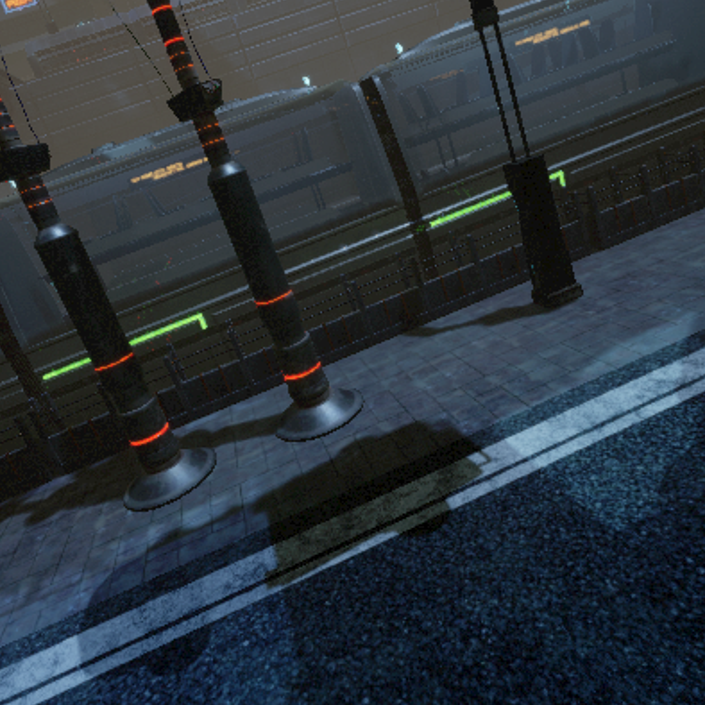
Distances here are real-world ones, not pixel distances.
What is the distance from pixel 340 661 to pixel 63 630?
11.1 ft

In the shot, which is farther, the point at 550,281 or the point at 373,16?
the point at 373,16

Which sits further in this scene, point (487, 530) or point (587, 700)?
point (487, 530)

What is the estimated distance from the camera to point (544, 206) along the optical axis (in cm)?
913

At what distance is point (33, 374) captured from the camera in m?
11.5

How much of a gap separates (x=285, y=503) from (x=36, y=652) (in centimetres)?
296

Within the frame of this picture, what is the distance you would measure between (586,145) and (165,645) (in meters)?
12.1

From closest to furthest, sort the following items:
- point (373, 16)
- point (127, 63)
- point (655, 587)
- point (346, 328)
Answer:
point (655, 587) < point (346, 328) < point (127, 63) < point (373, 16)

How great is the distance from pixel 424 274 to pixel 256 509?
775 cm

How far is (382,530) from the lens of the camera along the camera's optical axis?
616cm

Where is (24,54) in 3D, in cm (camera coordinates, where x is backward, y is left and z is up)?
(-3735, 2321, 2107)

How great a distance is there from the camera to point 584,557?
507 cm

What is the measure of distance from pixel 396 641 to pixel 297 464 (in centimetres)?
328

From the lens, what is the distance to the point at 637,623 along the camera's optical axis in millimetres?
4413

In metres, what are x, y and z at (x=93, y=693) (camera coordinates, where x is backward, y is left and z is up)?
(-5.43, 2.36, -3.05)

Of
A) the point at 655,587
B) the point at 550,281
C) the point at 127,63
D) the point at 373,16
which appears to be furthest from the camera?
the point at 373,16

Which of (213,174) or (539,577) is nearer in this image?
(539,577)

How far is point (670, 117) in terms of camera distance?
41.7 ft

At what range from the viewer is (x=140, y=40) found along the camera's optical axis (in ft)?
99.0

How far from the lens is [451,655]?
15.2ft

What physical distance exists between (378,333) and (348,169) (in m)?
3.93

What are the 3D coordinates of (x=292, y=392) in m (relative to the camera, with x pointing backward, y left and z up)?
(-8.66, 0.92, -0.56)

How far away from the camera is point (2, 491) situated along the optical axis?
9.89 metres
